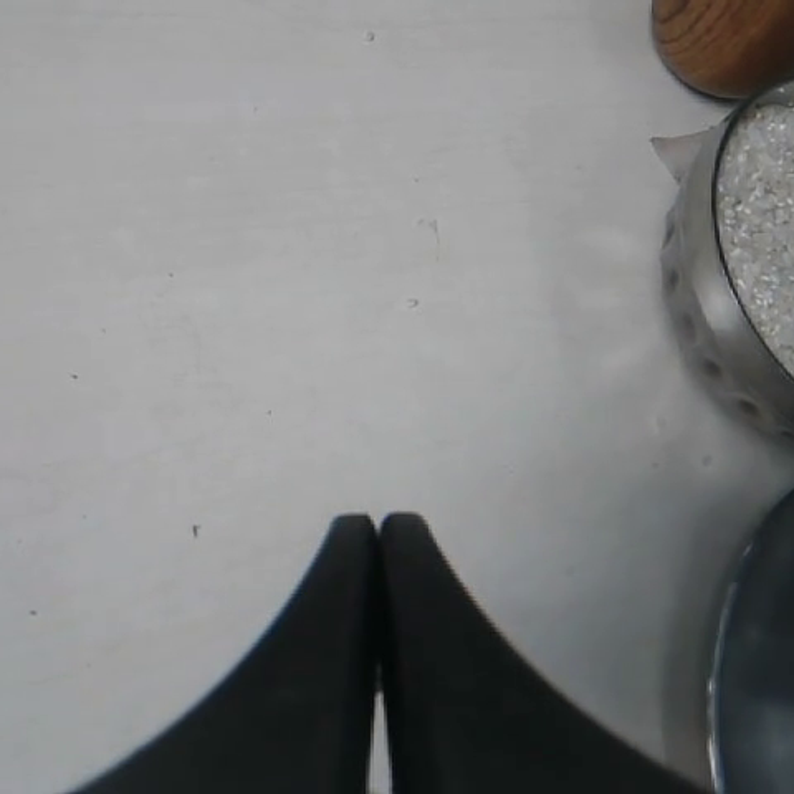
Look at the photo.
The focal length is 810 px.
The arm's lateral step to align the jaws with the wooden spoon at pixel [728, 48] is 15 centimetres to the right.
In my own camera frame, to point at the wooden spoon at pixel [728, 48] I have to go up.
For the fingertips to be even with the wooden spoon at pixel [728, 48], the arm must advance 26 centimetres.
